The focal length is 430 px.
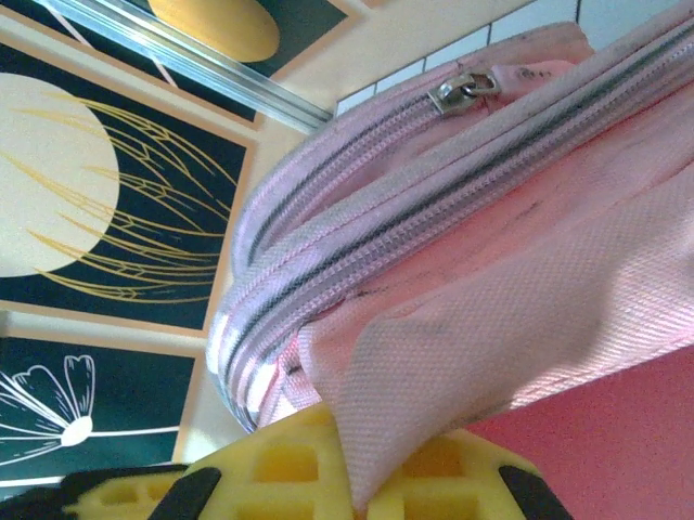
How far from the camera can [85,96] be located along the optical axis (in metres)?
0.570

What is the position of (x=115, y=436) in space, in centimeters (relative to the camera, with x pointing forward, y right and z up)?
(59.7, -32.5, -24.1)

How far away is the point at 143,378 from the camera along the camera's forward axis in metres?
0.618

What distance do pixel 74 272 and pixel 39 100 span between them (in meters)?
0.224

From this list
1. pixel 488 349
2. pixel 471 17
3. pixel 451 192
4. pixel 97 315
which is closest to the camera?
pixel 488 349

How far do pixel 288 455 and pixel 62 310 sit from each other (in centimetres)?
61.1

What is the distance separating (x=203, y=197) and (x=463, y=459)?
0.664 meters

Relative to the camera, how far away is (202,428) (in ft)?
2.189

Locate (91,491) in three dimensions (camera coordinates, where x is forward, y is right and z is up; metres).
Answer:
(0.131, -0.079, -0.070)

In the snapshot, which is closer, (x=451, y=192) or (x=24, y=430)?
(x=451, y=192)

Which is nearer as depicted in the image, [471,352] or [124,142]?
[471,352]

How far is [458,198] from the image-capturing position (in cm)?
8.2

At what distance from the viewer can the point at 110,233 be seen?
592 mm

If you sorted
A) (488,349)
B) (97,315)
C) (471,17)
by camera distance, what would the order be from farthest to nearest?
1. (97,315)
2. (471,17)
3. (488,349)

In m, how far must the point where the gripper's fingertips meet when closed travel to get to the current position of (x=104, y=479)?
0.099

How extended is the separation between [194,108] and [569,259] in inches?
27.26

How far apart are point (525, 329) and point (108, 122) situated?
66.8cm

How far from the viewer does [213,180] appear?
67.7cm

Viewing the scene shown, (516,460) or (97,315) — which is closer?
(516,460)

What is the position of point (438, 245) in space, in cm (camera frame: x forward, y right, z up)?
(8.1, 1.7, 0.4)

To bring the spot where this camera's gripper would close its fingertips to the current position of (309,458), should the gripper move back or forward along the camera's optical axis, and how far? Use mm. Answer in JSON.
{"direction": "back", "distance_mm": 22}

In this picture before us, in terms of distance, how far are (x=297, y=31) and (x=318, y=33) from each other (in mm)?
29

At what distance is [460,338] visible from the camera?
6.2 centimetres

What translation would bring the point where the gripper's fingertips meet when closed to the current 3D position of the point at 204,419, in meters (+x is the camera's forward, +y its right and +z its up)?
(0.576, -0.226, -0.210)

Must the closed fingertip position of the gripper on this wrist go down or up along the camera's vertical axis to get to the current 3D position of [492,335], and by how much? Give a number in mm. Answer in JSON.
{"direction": "up", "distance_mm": 24}

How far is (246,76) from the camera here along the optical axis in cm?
67.6

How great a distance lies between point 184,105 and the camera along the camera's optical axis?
25.51 inches
